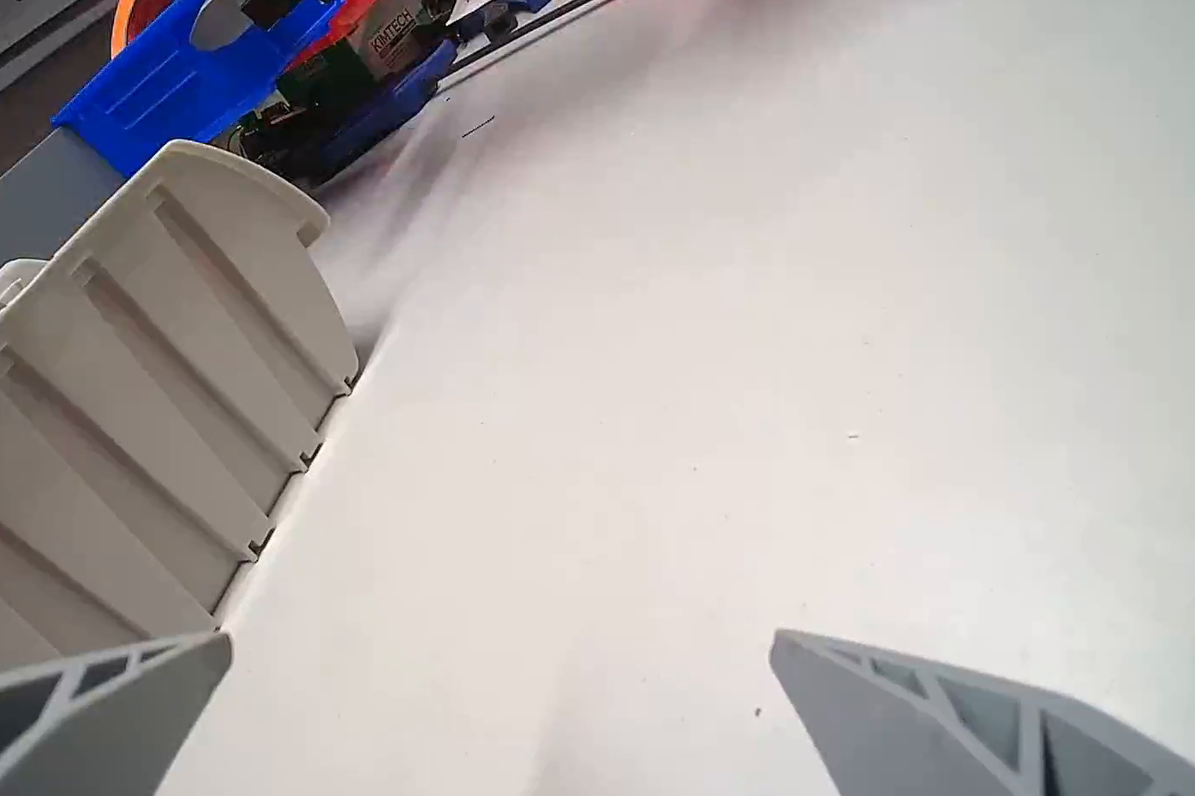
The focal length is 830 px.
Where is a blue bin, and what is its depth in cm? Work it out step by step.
Pixel: (166, 89)
Opposite edges: (156, 17), (245, 113)
Apparent size = √((245 - 156)² + (113 - 17)²) = 131 px
Physical size ≈ 7.7 cm
Depth = focal length × physical size / apparent size = 830 × 7.7 / 131 = 48.8 cm
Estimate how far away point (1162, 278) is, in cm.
17.1
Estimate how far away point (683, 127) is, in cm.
36.5
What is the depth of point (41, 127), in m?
0.584
